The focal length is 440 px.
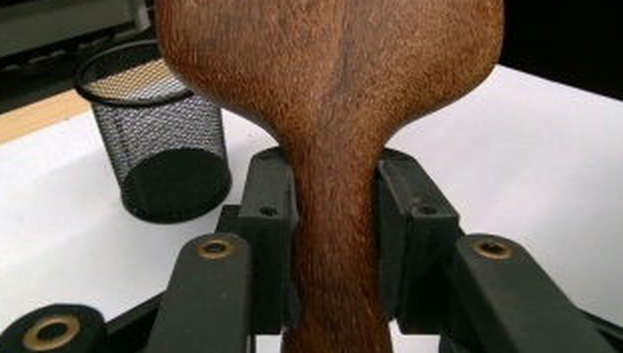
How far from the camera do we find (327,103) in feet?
0.278

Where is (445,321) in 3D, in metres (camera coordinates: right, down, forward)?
(0.023, 0.025, 0.073)

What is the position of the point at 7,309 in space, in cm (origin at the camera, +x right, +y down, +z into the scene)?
(-17.8, 7.8, 24.7)

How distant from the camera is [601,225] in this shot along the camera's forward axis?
30.7cm

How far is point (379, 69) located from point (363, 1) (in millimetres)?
14

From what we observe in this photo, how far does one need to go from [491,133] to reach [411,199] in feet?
1.171

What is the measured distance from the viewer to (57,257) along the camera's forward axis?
0.913ft

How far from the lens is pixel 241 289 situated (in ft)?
0.199

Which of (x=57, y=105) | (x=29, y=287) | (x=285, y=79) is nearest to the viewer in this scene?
(x=285, y=79)

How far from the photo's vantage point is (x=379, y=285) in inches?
3.26

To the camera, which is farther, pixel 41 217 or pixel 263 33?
pixel 41 217

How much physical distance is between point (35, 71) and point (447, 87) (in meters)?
2.230

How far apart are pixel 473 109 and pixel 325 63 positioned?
1.243 feet

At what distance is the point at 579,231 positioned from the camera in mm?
302

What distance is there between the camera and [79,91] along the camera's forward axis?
9.95 inches

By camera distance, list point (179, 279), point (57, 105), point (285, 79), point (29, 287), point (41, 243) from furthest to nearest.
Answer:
point (57, 105) > point (41, 243) > point (29, 287) > point (285, 79) > point (179, 279)

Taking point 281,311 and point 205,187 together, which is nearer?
point 281,311

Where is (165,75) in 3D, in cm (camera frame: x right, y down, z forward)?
(-10.6, -7.3, 31.5)

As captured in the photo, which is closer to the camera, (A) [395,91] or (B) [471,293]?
(B) [471,293]

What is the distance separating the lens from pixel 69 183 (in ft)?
1.106

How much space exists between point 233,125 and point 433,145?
0.593 ft

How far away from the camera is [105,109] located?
249 mm

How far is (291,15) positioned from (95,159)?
32.8cm
